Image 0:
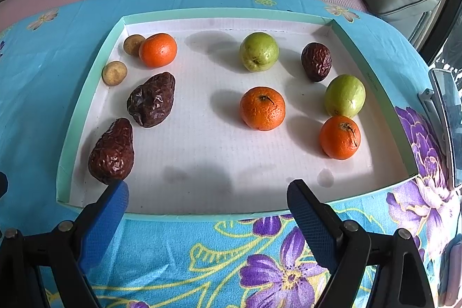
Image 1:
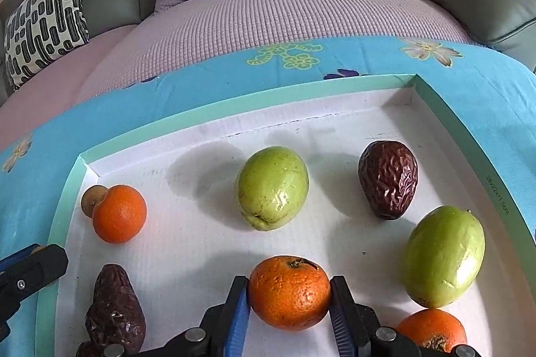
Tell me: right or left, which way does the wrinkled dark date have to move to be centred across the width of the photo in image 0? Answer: Right.
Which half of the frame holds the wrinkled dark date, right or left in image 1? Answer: Right.
